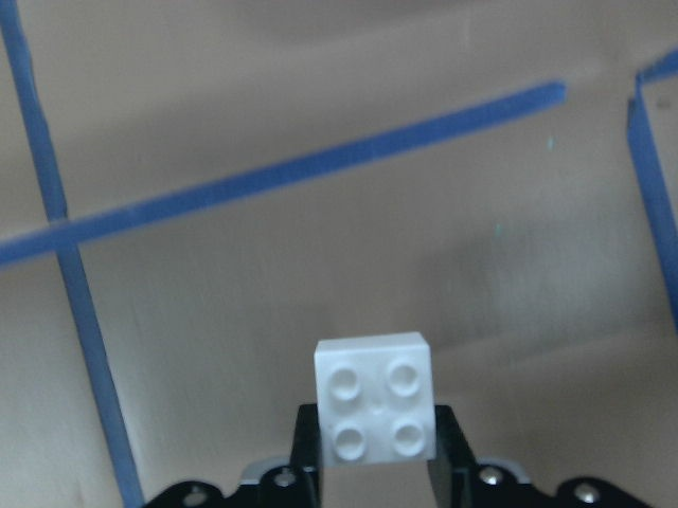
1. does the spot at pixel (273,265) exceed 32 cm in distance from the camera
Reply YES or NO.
NO.
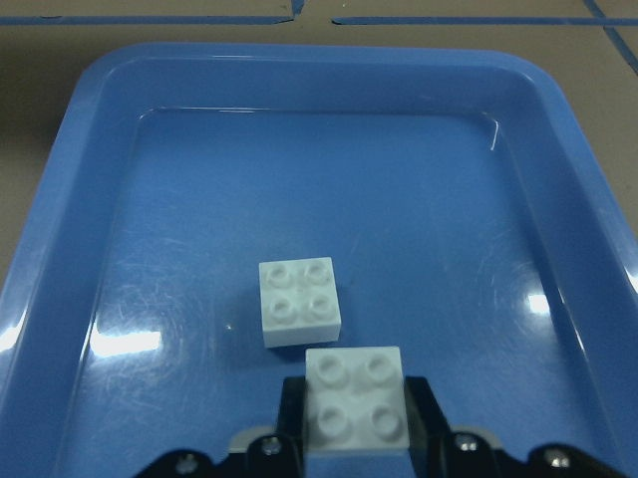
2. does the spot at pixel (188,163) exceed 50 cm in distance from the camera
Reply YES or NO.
NO.
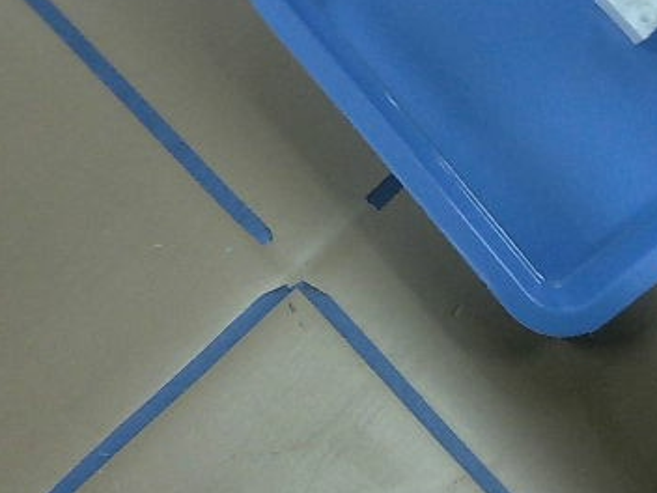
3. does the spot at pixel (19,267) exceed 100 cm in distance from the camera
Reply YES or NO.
NO.
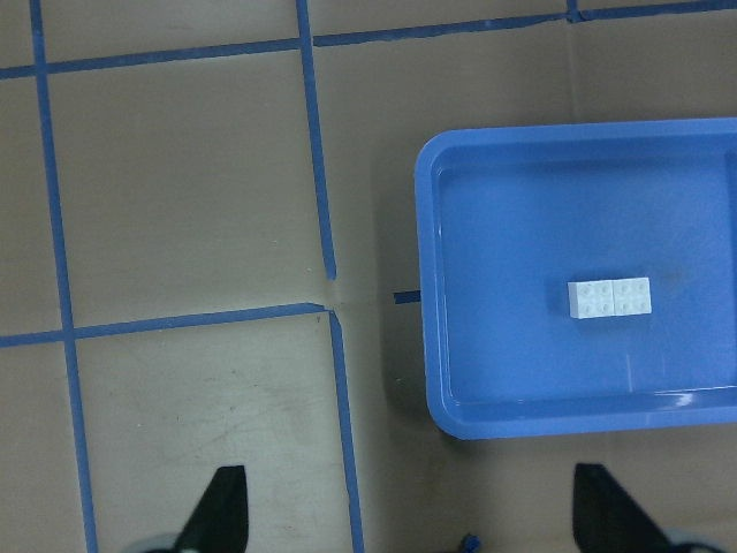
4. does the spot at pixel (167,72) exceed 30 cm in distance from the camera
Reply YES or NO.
YES.
